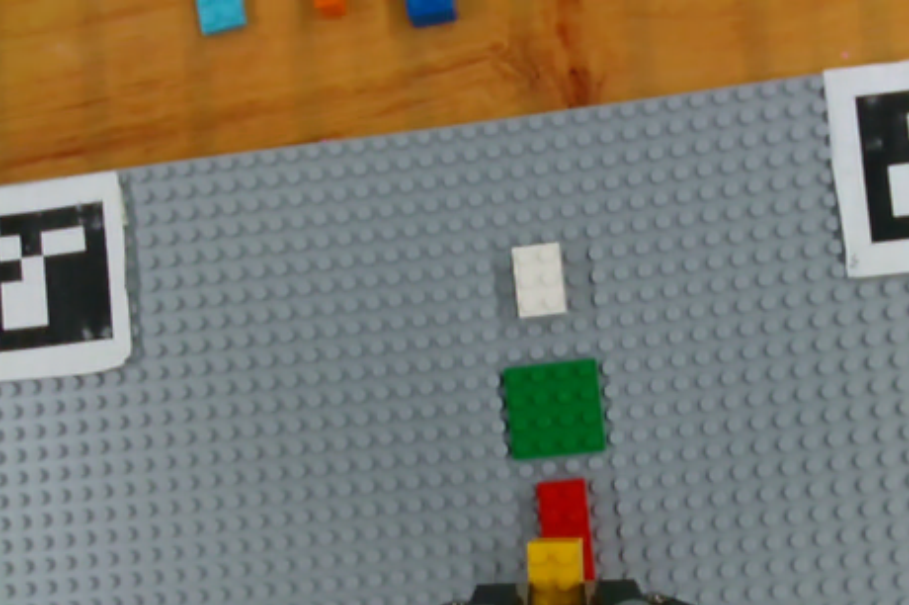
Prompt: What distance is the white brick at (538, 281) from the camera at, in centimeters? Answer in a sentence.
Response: Along the camera's viewing axis, the white brick at (538, 281) is 29.8 cm out.

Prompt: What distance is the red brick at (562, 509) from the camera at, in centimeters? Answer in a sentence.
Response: Along the camera's viewing axis, the red brick at (562, 509) is 29.3 cm out.

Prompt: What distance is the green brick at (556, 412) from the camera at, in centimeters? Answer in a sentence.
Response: Along the camera's viewing axis, the green brick at (556, 412) is 30.0 cm out.

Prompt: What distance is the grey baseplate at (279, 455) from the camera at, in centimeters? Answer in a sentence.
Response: Along the camera's viewing axis, the grey baseplate at (279, 455) is 31.1 cm out.

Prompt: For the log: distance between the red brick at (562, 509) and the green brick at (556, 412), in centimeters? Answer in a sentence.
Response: The red brick at (562, 509) and the green brick at (556, 412) sit about 3.2 cm from each other.

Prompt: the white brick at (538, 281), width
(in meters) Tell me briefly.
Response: The white brick at (538, 281) is approximately 0.016 m in width.

